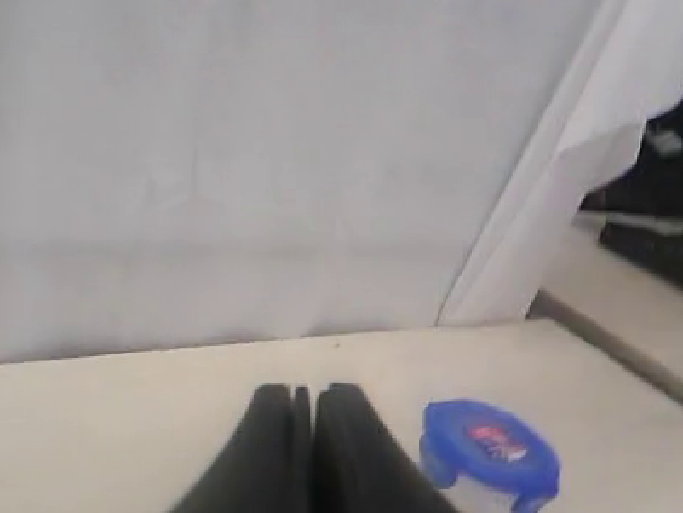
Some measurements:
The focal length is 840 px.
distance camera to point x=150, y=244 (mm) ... 776
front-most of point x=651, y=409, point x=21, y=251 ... point x=21, y=251
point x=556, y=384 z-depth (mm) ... 1033
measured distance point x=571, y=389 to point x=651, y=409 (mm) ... 107
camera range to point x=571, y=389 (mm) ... 1031
